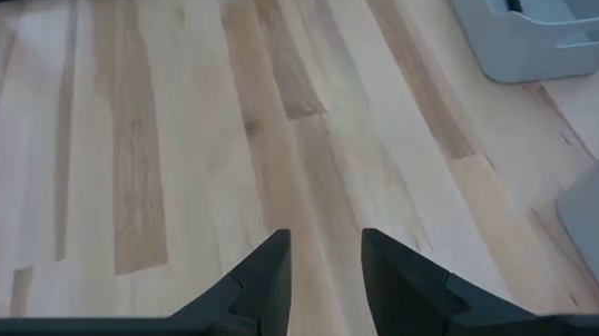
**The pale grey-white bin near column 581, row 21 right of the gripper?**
yes

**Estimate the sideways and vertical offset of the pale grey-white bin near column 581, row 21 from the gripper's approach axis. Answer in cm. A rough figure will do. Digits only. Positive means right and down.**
[23, -7]

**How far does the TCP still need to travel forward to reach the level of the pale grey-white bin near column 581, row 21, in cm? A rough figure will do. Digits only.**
23

